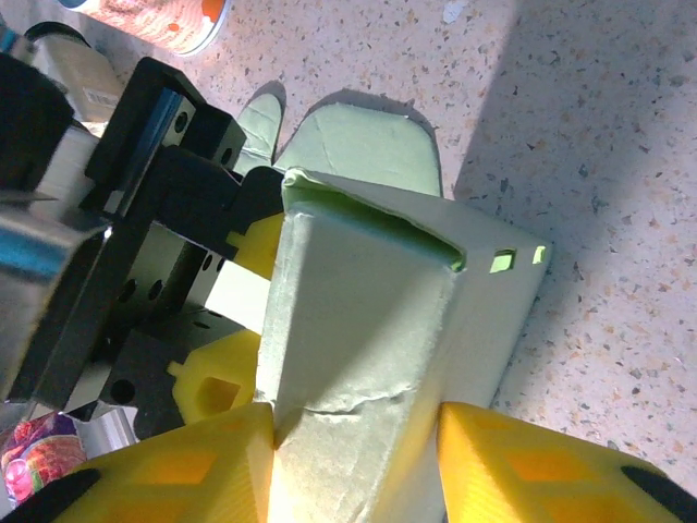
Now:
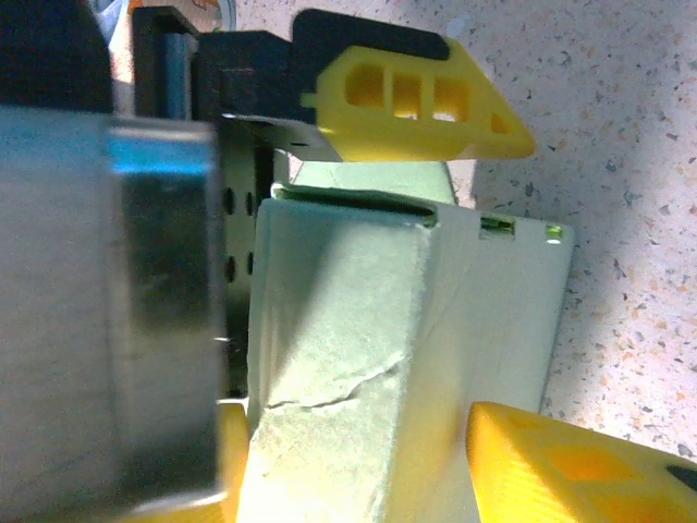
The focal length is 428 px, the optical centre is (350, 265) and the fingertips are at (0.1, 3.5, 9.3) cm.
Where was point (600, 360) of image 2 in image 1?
[549, 356]
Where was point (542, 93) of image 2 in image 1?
[528, 90]
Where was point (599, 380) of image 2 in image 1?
[545, 375]
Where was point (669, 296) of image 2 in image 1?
[619, 303]
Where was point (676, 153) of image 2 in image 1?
[646, 165]
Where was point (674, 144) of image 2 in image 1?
[645, 157]
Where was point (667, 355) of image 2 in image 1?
[609, 358]
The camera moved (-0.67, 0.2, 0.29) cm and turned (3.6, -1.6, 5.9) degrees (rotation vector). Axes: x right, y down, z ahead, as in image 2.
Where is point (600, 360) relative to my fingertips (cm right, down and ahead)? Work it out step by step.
In image 1: (549, 356)
Lens distortion: small
With the camera's turn undone = (549, 356) rotated by (-3.6, 1.6, -5.9) degrees = (577, 364)
Shift in x = 577 - 600 = -23 px
Pixels from centre = 577 - 350 = 227 px
Depth = (focal length · move right - pixels from centre · move ahead) / shift = (428 · (-0.67) - 227 · 0.29) / (-23) = (-286.76 - 65.83) / (-23) = -352.59 / (-23) = 15.3 cm
Right of the camera ≈ 9.1 cm
Down from the camera ≈ 3.4 cm
From the fingertips = (right, down, depth) - fingertips = (9.1, 3.4, 15.3) - (0.1, 3.5, 9.3) = (9.0, -0.1, 6.0) cm
Would the fingertips close on that exact spot? no
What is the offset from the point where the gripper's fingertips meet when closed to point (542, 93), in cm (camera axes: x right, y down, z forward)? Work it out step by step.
In image 1: (528, 90)
Lens distortion: small
With the camera's turn undone = (528, 90) rotated by (-3.6, 1.6, -5.9) degrees = (520, 101)
Shift in x = 520 - 542 = -22 px
Pixels from centre = 520 - 350 = 170 px
Depth = (focal length · move right - pixels from centre · move ahead) / shift = (428 · (-0.67) - 170 · 0.29) / (-22) = (-286.76 - 49.3) / (-22) = -336.06 / (-22) = 15.3 cm
Right of the camera = (x - centre x) · depth / focal length = (542 - 350) · 15.3 / 428 = 6.9 cm
Down from the camera = (y - centre y) · depth / focal length = (93 - 265) · 15.3 / 428 = -6.1 cm
From the fingertips = (right, down, depth) - fingertips = (6.9, -6.1, 15.3) - (0.1, 3.5, 9.3) = (6.8, -9.6, 6.0) cm
Would the fingertips close on that exact spot? no
